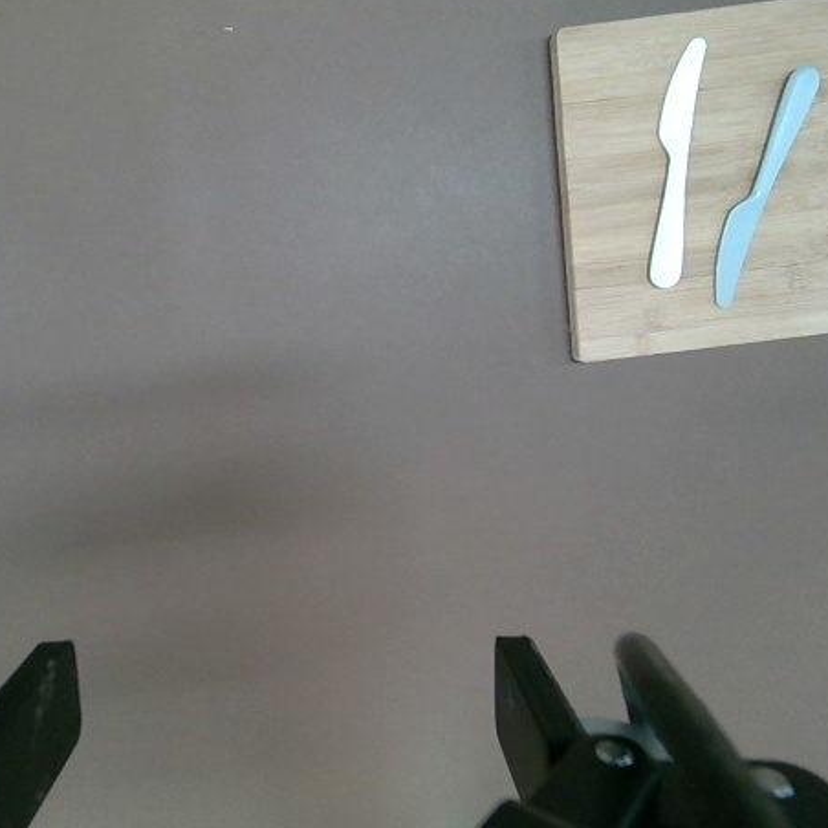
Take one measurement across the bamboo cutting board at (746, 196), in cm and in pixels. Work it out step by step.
Actual size ≈ 23.8 cm
Edges: (724, 7), (763, 338)
Size in the image = √((763 − 724)² + (338 − 7)²) = 333 px
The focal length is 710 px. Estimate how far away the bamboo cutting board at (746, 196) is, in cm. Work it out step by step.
Distance = focal length × actual size / size in the image = 710 × 23.8 / 333 = 50.7 cm
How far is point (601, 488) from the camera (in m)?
0.557
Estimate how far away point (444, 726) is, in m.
0.587
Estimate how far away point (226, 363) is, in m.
0.539
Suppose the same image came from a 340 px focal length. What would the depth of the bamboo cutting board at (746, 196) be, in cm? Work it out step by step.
Distance = focal length × actual size / size in the image = 340 × 23.8 / 333 = 24.3 cm
